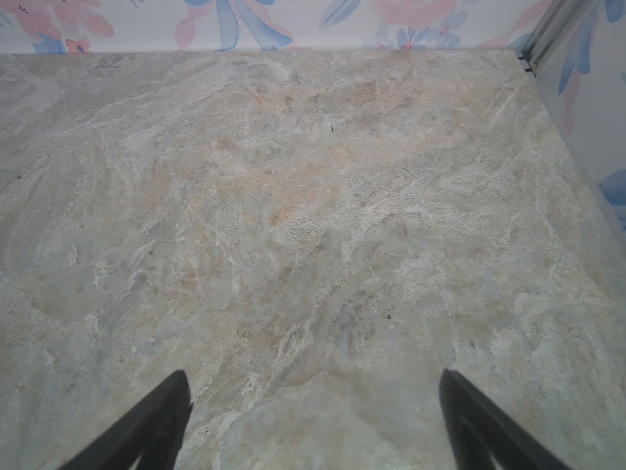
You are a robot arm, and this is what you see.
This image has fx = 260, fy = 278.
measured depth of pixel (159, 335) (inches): 9.9
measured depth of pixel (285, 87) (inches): 15.7
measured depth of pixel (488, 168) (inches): 13.1
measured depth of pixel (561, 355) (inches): 9.4
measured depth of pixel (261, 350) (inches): 9.6
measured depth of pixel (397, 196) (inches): 12.4
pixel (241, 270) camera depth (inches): 10.9
